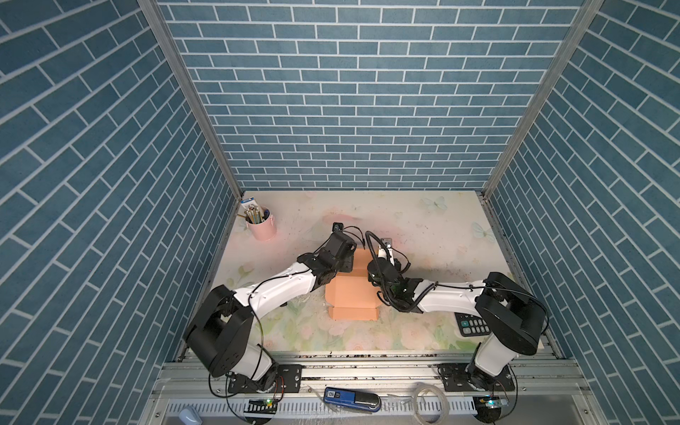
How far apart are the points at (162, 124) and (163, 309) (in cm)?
55.0
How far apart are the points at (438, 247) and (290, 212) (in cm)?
65.2
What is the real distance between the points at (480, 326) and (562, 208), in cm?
45.7
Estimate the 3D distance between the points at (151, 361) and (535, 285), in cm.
126.0
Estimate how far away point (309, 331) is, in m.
0.842
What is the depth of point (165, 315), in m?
0.783
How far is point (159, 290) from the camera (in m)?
0.755
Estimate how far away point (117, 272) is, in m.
0.623
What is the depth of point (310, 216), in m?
1.152
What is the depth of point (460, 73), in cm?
86.3
